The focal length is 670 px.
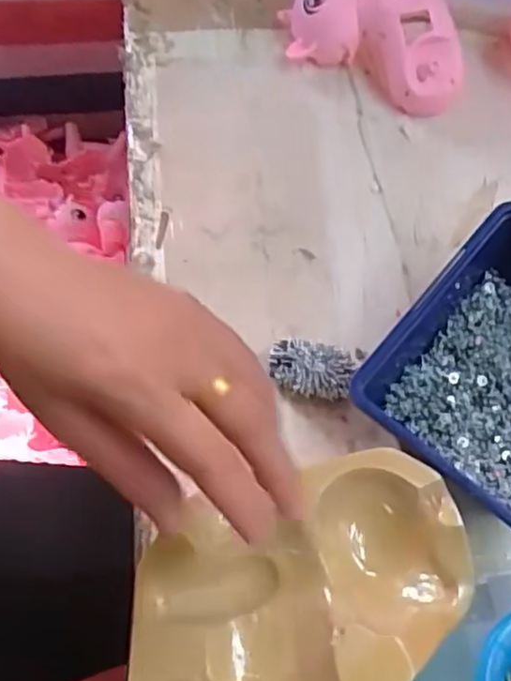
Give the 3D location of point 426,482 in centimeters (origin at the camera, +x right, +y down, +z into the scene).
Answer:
(9.4, 7.8, 35.6)

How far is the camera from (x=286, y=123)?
0.55 m

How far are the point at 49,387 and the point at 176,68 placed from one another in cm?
39.7

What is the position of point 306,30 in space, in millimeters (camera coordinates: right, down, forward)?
(44, -257, 565)

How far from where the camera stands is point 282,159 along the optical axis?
0.53 meters

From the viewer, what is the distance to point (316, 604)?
347 millimetres

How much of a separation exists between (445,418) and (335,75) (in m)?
0.33

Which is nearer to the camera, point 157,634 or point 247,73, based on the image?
point 157,634

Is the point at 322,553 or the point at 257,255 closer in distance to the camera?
the point at 322,553

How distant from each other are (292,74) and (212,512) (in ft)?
1.29

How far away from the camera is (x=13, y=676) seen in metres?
0.53

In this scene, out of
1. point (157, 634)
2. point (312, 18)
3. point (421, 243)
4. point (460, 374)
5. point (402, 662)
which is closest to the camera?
point (402, 662)

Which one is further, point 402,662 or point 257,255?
point 257,255

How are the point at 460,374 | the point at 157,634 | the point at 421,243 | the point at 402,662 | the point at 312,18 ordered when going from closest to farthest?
the point at 402,662, the point at 157,634, the point at 460,374, the point at 421,243, the point at 312,18

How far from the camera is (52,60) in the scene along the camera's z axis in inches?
43.92

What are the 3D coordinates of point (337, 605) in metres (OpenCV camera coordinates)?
(0.044, 0.141, 0.346)

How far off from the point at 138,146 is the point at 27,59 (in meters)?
0.70

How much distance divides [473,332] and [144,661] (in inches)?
10.85

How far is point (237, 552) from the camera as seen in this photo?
359 millimetres

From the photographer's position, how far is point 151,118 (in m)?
0.55

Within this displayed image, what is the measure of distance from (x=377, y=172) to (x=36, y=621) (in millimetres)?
449

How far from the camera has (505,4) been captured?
1.898 ft

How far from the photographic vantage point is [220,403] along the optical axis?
0.813ft
